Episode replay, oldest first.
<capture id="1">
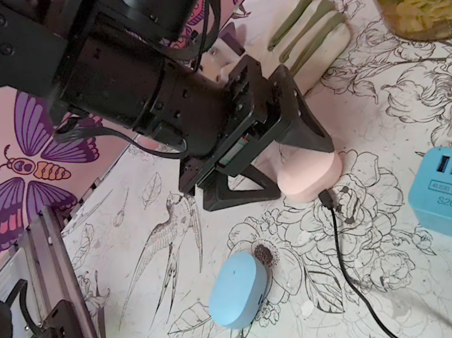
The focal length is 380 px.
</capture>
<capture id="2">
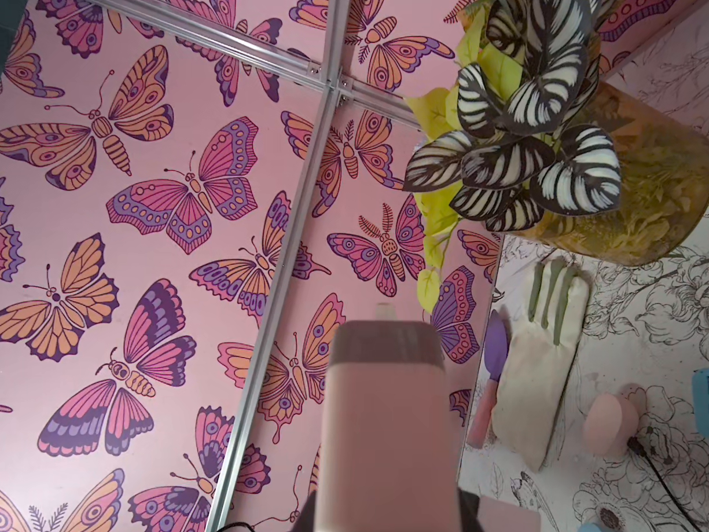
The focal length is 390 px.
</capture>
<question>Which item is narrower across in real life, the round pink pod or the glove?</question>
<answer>round pink pod</answer>
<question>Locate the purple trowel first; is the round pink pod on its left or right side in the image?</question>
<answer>right</answer>
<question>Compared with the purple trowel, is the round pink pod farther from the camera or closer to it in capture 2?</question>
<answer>closer</answer>
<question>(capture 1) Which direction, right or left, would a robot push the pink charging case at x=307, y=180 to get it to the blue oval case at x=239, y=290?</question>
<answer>left</answer>
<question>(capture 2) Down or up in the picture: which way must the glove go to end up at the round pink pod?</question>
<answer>down</answer>
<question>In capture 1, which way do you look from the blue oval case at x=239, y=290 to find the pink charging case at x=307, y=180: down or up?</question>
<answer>up</answer>
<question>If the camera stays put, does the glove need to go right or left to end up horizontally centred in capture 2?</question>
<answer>left</answer>
